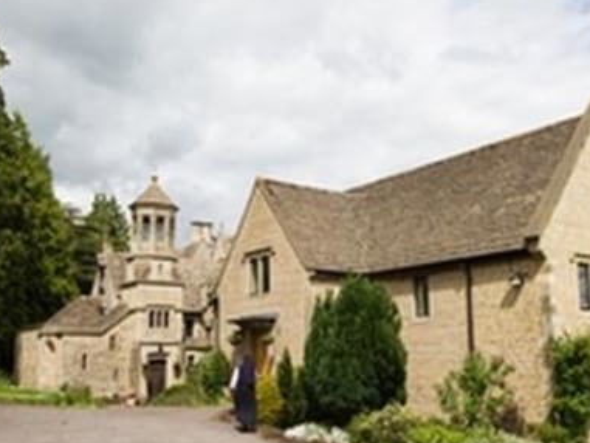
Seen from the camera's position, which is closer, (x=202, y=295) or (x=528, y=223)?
(x=528, y=223)

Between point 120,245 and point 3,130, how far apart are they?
3077cm

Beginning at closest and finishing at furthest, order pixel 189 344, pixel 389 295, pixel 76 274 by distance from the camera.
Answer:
pixel 389 295, pixel 189 344, pixel 76 274

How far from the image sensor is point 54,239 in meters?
54.5

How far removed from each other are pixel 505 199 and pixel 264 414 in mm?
10054

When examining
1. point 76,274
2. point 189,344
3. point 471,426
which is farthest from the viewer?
point 76,274

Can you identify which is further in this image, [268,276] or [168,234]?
[168,234]

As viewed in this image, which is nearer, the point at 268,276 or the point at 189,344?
the point at 268,276

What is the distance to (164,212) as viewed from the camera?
4570 centimetres

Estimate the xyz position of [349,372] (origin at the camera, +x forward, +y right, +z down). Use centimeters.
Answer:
(2088, 149, 416)

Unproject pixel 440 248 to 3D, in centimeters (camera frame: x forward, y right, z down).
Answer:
(2411, 464, 86)

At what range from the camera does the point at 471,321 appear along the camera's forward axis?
22692 millimetres

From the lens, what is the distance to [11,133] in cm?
4890

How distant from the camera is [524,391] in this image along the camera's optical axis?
68.4 feet

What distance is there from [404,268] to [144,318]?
76.5 ft

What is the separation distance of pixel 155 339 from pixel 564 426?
29.2 m

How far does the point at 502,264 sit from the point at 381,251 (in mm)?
5637

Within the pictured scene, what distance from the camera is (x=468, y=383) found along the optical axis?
2116 cm

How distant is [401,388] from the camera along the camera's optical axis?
71.0ft

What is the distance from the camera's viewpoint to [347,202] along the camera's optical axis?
3126 centimetres

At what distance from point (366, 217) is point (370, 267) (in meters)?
3.62

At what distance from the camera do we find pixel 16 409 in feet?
91.2

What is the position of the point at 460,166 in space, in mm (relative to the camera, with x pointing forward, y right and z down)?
(27556, 6026, -2000)
